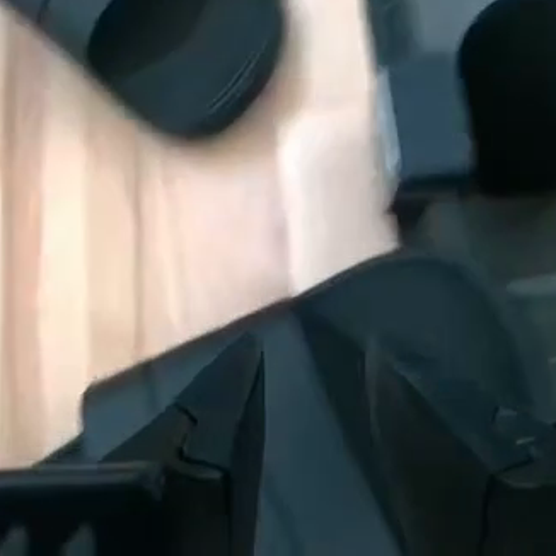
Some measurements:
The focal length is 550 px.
To line the gripper up with the dark slide at (161, 11), it needs to move 5.7 cm left.
The fingertips would draw level with the dark slide at (161, 11) after a forward move of 16.7 cm.
Going by the hand-eye camera, the hand must shift toward the dark slide at (161, 11) up.
